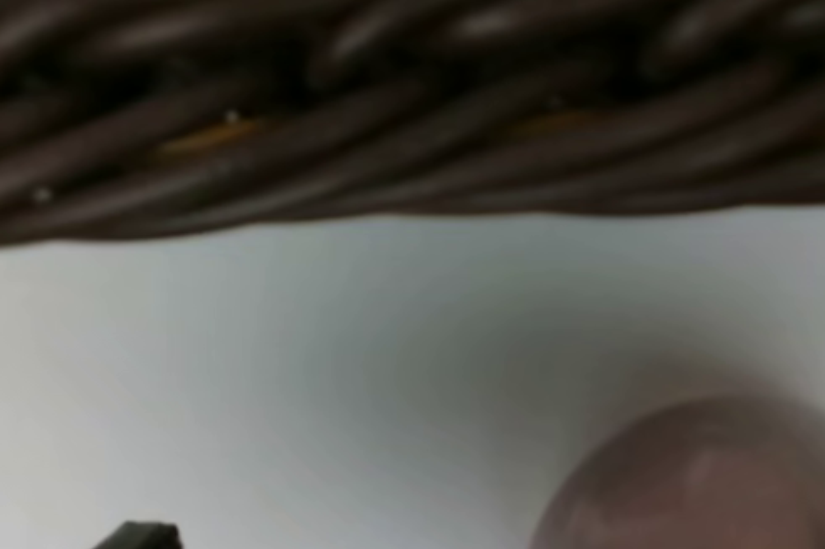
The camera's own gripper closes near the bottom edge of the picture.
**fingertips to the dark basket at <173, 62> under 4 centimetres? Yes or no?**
no

